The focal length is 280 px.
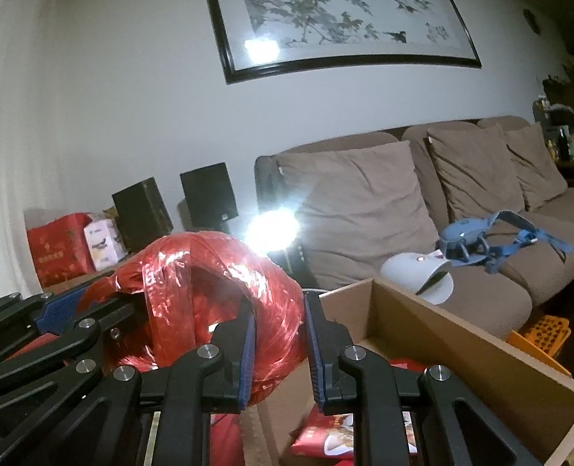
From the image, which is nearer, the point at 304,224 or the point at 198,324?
the point at 198,324

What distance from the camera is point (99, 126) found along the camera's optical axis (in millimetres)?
1029

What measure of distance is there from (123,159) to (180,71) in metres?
0.48

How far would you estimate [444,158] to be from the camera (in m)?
1.05

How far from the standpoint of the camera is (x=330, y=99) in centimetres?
120.5

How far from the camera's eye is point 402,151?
3.456 ft

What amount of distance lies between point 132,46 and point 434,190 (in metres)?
1.56

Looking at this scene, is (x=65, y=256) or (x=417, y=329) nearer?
(x=417, y=329)

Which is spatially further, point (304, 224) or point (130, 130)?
point (130, 130)

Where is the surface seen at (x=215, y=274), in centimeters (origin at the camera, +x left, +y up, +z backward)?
(2.9, -1.7, -10.9)

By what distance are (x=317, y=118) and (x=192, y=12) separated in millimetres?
856

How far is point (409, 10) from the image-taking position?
46.72 inches

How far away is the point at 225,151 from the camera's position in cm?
117.1

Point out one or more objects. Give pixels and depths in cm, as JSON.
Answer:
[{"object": "open cardboard box", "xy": [460, 346], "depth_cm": 23.8}, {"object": "ball", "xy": [215, 287], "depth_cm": 11.3}, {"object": "brown sofa", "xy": [441, 205], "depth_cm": 105.4}]

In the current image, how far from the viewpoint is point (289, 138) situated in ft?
3.95

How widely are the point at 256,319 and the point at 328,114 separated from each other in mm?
1274

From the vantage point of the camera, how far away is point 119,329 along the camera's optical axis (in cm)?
9.7

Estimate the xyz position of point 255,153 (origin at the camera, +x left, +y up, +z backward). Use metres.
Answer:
(0.137, 0.351, -1.193)
